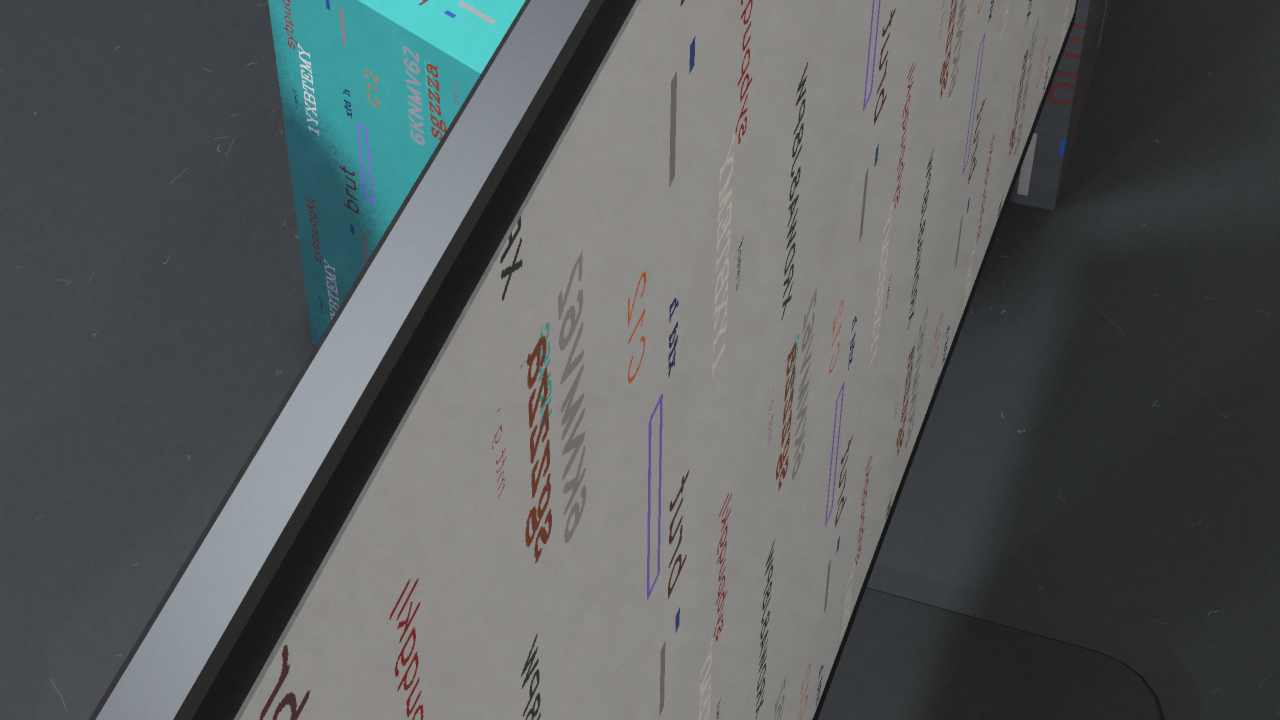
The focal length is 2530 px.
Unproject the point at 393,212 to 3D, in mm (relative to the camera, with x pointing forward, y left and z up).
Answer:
(757, 74, 44)

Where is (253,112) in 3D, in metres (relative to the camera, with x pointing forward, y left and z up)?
(0.923, 0.141, 0.090)

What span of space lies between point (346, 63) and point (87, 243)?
189 mm

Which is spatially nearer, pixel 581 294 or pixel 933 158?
pixel 581 294

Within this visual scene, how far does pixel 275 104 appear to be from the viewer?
36.45 inches

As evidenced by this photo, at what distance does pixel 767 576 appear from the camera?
477 mm

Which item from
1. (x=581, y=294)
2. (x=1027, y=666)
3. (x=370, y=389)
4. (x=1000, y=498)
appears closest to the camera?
(x=370, y=389)

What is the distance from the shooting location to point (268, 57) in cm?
94.4

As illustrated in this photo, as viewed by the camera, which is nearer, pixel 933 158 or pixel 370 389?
pixel 370 389

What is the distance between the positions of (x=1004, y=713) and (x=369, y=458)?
519 mm

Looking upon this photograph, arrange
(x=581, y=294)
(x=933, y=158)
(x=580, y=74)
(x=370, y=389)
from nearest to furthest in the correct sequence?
(x=370, y=389) → (x=580, y=74) → (x=581, y=294) → (x=933, y=158)

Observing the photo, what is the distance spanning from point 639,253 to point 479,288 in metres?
0.06

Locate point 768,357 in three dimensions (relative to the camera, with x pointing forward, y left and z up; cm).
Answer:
(42.1, -2.1, 0.0)

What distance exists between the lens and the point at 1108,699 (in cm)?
73.4

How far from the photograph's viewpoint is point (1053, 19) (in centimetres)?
72.1

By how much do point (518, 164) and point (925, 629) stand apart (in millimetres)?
512

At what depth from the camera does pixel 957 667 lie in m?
0.74

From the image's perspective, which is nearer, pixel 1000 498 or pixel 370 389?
pixel 370 389

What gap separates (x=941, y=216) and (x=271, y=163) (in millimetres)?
375

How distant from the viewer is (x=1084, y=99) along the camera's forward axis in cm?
92.4

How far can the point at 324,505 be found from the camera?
0.23 meters

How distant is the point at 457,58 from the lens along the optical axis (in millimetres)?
686

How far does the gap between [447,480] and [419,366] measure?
0.067ft
